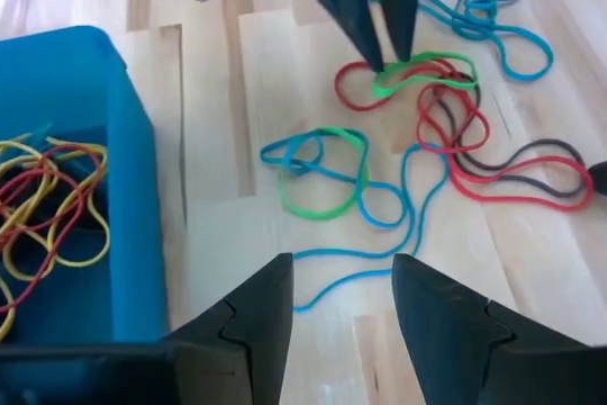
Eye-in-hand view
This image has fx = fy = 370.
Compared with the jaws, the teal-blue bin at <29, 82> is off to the left.
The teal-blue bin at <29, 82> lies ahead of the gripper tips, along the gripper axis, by 11.8 centimetres.
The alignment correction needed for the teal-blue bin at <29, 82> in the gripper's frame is 17.0 centimetres left and 5.1 centimetres up.
